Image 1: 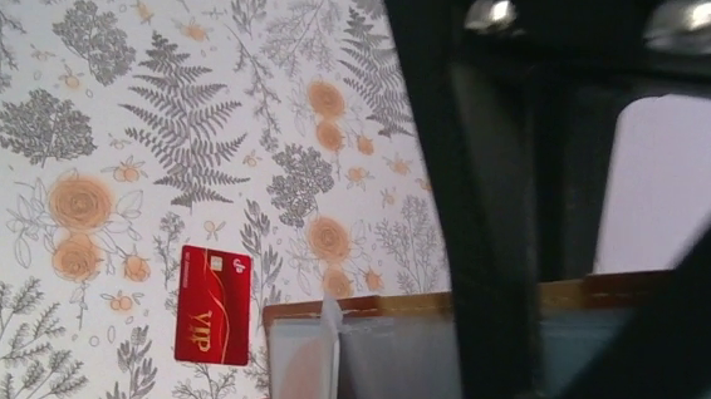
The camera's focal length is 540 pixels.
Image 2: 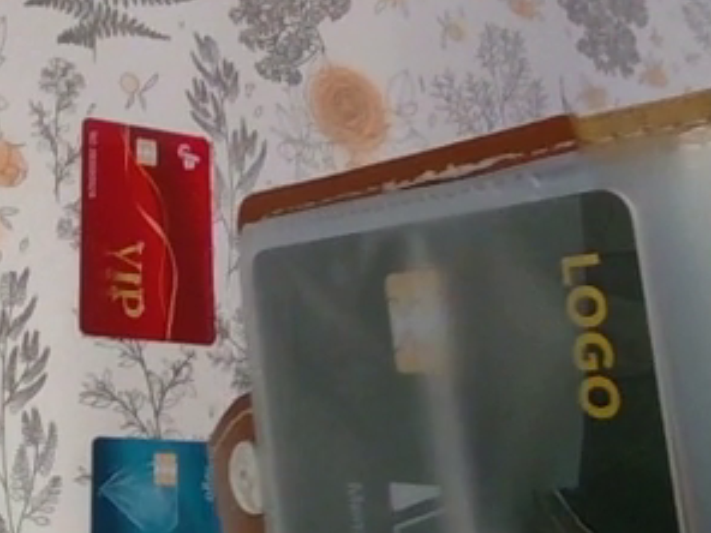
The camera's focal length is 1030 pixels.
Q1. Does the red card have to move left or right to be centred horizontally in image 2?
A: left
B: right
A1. B

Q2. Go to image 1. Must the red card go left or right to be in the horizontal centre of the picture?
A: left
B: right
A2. B

